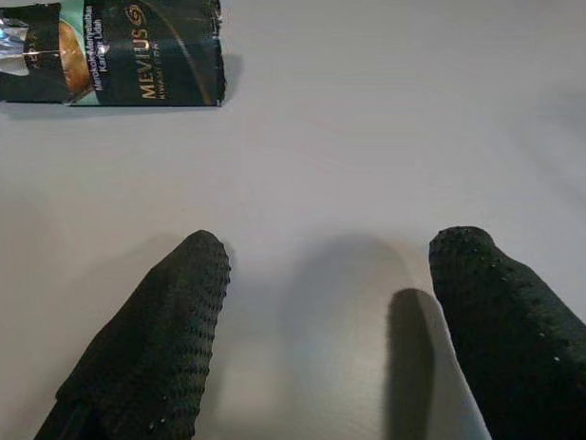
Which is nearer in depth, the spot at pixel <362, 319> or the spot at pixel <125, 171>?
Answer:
Between the spot at pixel <125, 171> and the spot at pixel <362, 319>, the nearer to the camera turns out to be the spot at pixel <362, 319>.
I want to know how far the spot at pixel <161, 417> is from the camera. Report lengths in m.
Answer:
The range from the camera to the spot at pixel <161, 417> is 0.062 m.
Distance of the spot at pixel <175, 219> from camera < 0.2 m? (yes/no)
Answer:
Yes
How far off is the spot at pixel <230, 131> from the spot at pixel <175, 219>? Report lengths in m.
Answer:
Going straight from the spot at pixel <175, 219> to the spot at pixel <230, 131> covers 0.049 m.
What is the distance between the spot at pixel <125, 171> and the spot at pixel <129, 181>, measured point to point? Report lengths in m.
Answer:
The estimated distance from the spot at pixel <129, 181> to the spot at pixel <125, 171> is 0.006 m.
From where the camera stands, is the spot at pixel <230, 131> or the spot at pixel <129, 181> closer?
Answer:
Checking the spot at pixel <230, 131> against the spot at pixel <129, 181>, the one with less depth is the spot at pixel <129, 181>.
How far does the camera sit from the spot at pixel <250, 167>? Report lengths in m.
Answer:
Seen from the camera, the spot at pixel <250, 167> lies at a depth of 0.136 m.
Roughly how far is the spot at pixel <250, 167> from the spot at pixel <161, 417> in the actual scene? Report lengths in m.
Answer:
The spot at pixel <161, 417> lies at a distance from the spot at pixel <250, 167> of about 0.090 m.
